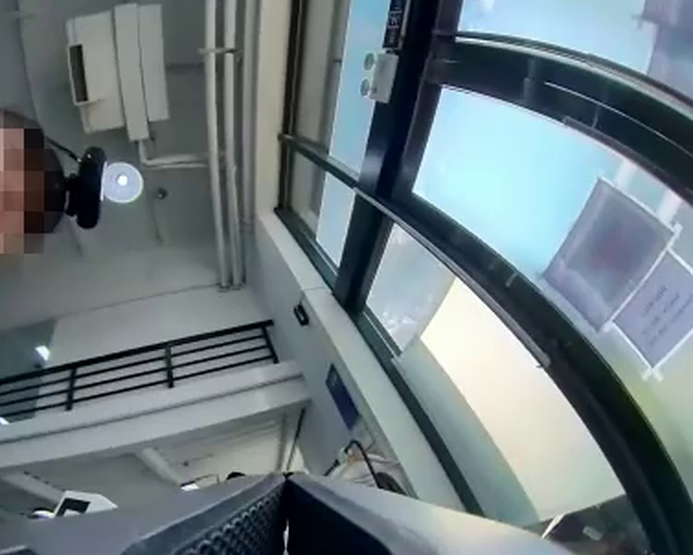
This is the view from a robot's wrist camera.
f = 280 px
[request] Let me know the depth of the spot at pixel column 497, row 447. Use inches.
[reply] 36.6 in.
[request] What's the distance to the spot at pixel column 184, row 348 from the camera position, in inches?
[reply] 75.2 in.
[request] Which of these is closer to the viewer: the spot at pixel column 394, row 107 or the spot at pixel column 488, row 458?
[reply] The spot at pixel column 488, row 458.
